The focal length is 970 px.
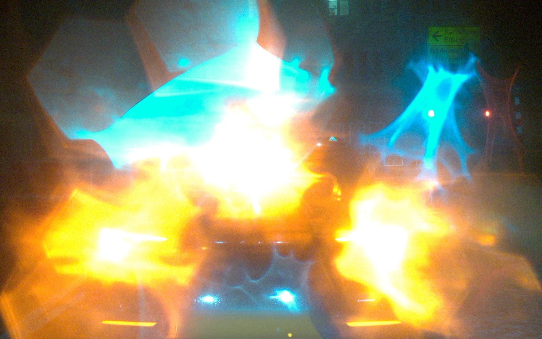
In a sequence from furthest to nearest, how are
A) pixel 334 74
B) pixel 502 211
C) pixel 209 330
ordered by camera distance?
pixel 334 74, pixel 502 211, pixel 209 330

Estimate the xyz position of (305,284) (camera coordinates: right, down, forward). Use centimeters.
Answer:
(17, 57, 468)

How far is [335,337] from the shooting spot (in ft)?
15.4

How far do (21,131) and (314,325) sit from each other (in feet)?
157

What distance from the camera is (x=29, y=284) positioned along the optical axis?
37.4 feet

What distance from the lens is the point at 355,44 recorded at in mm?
48746

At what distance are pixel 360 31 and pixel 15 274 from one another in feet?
124

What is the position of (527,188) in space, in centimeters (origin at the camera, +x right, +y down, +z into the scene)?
(342, 29, 1279)

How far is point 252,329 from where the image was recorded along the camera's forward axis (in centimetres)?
464

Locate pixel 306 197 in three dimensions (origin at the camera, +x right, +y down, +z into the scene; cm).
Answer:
(18, 15, 473)

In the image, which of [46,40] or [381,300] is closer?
[381,300]

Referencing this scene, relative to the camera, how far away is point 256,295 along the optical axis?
4722 millimetres

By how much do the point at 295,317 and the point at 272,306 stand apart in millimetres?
123

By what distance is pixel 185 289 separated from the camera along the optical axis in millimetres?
4677

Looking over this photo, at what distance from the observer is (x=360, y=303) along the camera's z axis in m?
4.69

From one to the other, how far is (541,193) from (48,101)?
44.2 meters

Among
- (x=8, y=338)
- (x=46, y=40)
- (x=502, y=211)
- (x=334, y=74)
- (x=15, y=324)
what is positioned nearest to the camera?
(x=8, y=338)

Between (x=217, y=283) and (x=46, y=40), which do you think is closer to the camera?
(x=217, y=283)

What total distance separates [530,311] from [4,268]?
24.9ft

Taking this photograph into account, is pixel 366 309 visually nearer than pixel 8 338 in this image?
Yes

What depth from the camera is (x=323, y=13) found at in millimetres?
49128

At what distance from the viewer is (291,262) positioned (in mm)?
4669

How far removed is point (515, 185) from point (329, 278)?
9.25 meters
